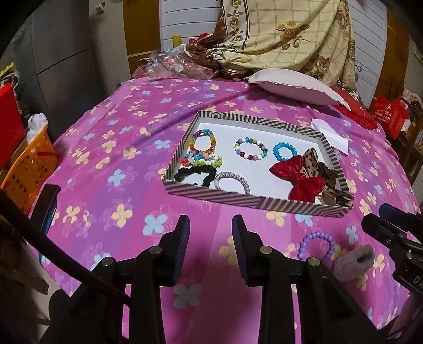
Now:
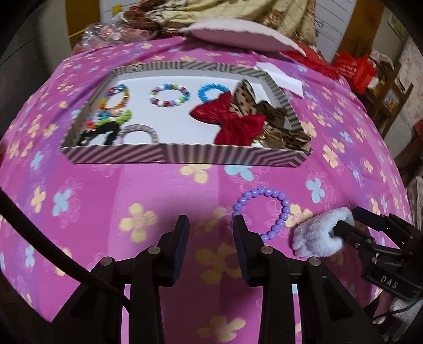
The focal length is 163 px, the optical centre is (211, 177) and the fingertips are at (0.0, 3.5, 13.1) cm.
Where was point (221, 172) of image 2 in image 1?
[293, 219]
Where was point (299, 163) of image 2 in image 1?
[343, 214]
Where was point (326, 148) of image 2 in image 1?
[362, 201]
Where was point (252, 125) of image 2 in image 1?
[315, 185]
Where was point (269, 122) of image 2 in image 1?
[326, 182]
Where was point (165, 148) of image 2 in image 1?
[262, 199]
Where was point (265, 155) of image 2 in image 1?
[323, 209]
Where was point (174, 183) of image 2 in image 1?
[261, 224]
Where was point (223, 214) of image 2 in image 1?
[293, 248]
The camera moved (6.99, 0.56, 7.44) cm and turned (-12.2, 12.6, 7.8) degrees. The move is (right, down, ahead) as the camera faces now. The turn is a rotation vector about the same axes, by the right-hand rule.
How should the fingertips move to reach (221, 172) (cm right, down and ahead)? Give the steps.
In image 1: (293, 219)
Lens distortion: too large to triangulate
Depth ~ 19.3 cm
Right of the camera = (x - centre x) * depth / focal length = (221 - 211) * 19.3 / 163 = 1.2 cm
Down from the camera = (y - centre y) * depth / focal length = (172 - 177) * 19.3 / 163 = -0.6 cm
Offset = (right, down, depth) - fingertips = (1.2, -0.6, 19.3) - (0.0, 3.5, 13.1) = (1.2, -4.1, 6.2) cm
If I closed now, would that point be between the fingertips? no
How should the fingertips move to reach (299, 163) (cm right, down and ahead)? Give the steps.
In image 1: (343, 214)
Lens distortion: too large to triangulate
Depth ~ 19.9 cm
Right of the camera ~ 11.9 cm
Down from the camera ~ -2.0 cm
Offset = (right, down, depth) - fingertips = (11.9, -2.0, 19.9) - (0.0, 3.5, 13.1) = (11.9, -5.5, 6.8) cm
If I closed now, would that point be between the fingertips? no
